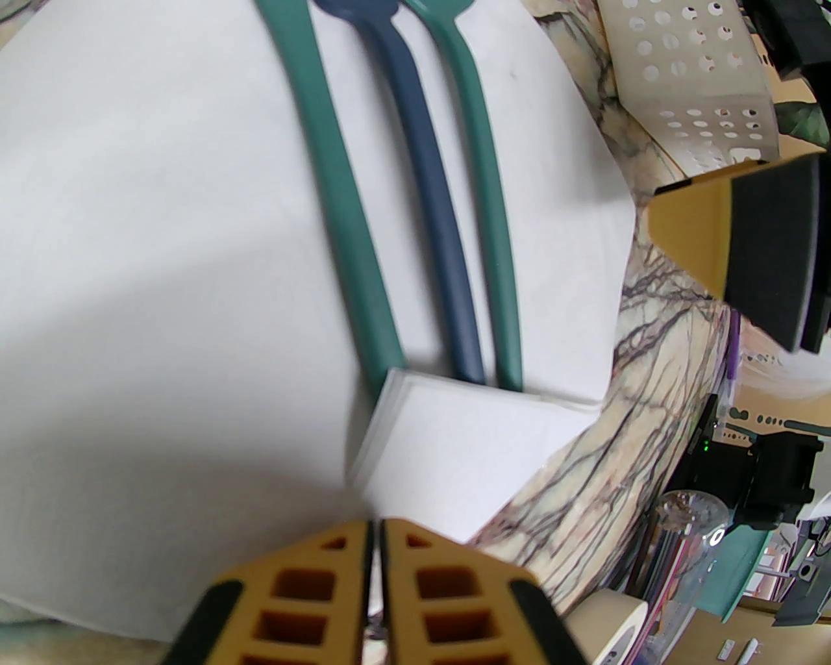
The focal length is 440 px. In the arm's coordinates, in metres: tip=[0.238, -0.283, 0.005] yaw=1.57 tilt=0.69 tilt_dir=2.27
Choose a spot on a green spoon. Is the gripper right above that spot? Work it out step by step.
Green spoon: pixel (437, 15)
Where the gripper would land: (355, 519)
Gap right in the picture ≈ 0.017 m
Gap up in the picture ≈ 0.121 m
Picture right, in the arm's axes = (cos(yaw), sin(yaw)) = (cos(1.57), sin(1.57)) = (0.001, 1.000)
Picture up, in the arm's axes = (-sin(yaw), cos(yaw)) = (-1.000, 0.001)
Move = gap right * picture right + gap up * picture up = 0.017 * (0.001, 1.000) + 0.121 * (-1.000, 0.001) = (-0.121, 0.017) m
Target = tip + move = (0.238, -0.283) + (-0.121, 0.017) = (0.117, -0.266) m
Length of the move = sqrt((-0.121)^2 + 0.017^2) = 0.122 m
Lined up (within 0.02 m)? 0.122 >= 0.02, so no
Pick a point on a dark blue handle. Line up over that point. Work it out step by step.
Dark blue handle: pixel (371, 17)
Where the gripper would land: (355, 519)
Gap right in the picture ≈ -0.003 m
Gap up in the picture ≈ 0.112 m
Picture right, in the arm's axes = (cos(yaw), sin(yaw)) = (cos(1.57), sin(1.57)) = (0.001, 1.000)
Picture up, in the arm's axes = (-sin(yaw), cos(yaw)) = (-1.000, 0.001)
Move = gap right * picture right + gap up * picture up = -0.003 * (0.001, 1.000) + 0.112 * (-1.000, 0.001) = (-0.112, -0.003) m
Target = tip + move = (0.238, -0.283) + (-0.112, -0.003) = (0.126, -0.286) m
Length of the move = sqrt((-0.112)^2 + (-0.003)^2) = 0.112 m
Already lined up (within 0.02 m)? 0.112 >= 0.02, so no
